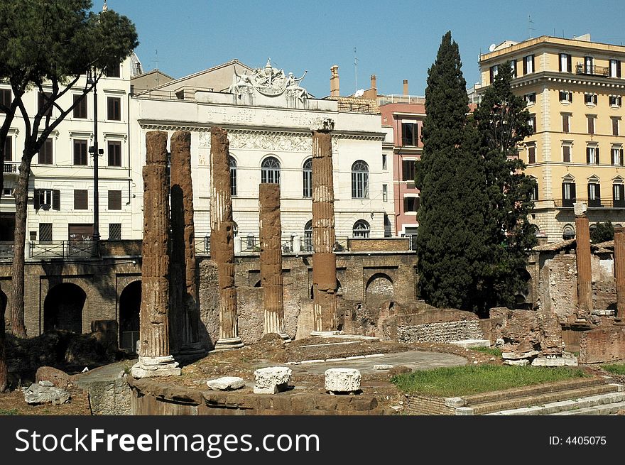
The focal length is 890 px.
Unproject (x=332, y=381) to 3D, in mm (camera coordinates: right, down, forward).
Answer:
(374, 2755, 16391)

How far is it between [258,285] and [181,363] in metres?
14.9

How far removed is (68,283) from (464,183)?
52.6 feet

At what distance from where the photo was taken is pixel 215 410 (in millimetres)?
16797

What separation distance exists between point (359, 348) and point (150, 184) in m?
7.52

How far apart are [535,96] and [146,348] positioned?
3804 centimetres

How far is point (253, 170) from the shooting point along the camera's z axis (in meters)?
45.1

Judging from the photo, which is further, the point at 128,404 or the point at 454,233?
the point at 454,233

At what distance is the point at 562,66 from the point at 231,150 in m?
21.3

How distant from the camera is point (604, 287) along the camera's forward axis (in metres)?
38.2

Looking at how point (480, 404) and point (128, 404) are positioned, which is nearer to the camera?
point (480, 404)

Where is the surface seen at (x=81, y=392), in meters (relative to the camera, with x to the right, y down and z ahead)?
(-5.04, 3.49, 19.36)

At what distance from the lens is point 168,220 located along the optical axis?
20422mm

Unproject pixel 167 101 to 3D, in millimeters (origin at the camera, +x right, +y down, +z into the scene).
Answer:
(-6967, -6303, 42562)

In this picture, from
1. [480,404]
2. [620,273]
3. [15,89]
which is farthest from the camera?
[620,273]

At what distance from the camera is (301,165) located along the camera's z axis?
46.3 m

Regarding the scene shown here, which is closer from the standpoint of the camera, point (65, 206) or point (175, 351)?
point (175, 351)

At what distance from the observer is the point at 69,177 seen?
135 ft

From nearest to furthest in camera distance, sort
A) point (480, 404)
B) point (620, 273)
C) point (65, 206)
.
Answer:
point (480, 404) → point (620, 273) → point (65, 206)

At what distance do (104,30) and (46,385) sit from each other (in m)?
12.9

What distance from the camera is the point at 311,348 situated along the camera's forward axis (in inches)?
923

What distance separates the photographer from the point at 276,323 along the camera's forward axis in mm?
25828

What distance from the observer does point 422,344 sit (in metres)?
25.9
